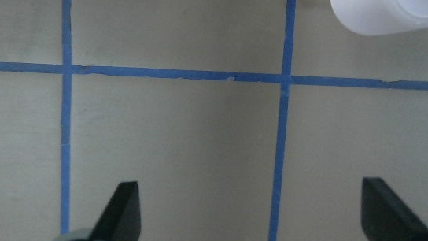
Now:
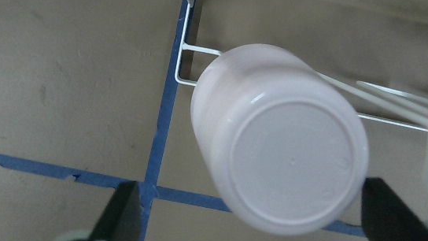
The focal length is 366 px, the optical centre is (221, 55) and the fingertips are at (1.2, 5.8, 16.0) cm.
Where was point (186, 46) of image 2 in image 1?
out of view
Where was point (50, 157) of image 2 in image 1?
[214, 65]
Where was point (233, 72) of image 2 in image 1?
out of view
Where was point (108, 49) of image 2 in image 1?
out of view
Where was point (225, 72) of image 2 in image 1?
out of view
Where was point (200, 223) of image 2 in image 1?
[325, 97]
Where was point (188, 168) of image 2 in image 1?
[311, 58]
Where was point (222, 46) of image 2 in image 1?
out of view
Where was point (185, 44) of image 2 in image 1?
out of view
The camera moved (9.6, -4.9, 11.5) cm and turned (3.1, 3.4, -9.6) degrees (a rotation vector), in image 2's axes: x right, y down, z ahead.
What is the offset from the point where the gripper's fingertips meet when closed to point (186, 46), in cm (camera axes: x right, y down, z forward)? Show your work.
In image 1: out of view, so can't triangulate
Depth by eye ≈ 27.0 cm
Right of the camera = (x - centre x) * depth / focal length = (186 - 221) * 27.0 / 366 = -2.6 cm
Down from the camera = (y - centre y) * depth / focal length = (46 - 55) * 27.0 / 366 = -0.7 cm
From the fingertips = (right, down, depth) - fingertips = (-2.6, -0.7, 27.0) - (1.2, 5.8, 16.0) = (-3.8, -6.5, 11.0) cm
Between the fingers? no
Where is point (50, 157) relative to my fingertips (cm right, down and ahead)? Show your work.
In image 1: (214, 65)
Lens distortion: small
With the camera's turn undone = (214, 65) rotated by (-3.1, -3.4, 9.6) degrees = (189, 82)
Disparity in x = 189 - 50 = 139 px
Pixels from centre = 189 - 221 = -32 px
Depth = (focal length * move right - pixels from centre * move ahead) / disparity = (366 * 9.6 - (-32) * 11.5) / 139 = (3513.6 - (-368)) / 139 = 3881.6 / 139 = 27.9 cm
Right of the camera = (x - centre x) * depth / focal length = (50 - 221) * 27.9 / 366 = -13.0 cm
Down from the camera = (y - centre y) * depth / focal length = (157 - 55) * 27.9 / 366 = 7.8 cm
From the fingertips = (right, down, depth) - fingertips = (-13.0, 7.8, 27.9) - (1.2, 5.8, 16.0) = (-14.2, 2.0, 11.9) cm
Between the fingers? no
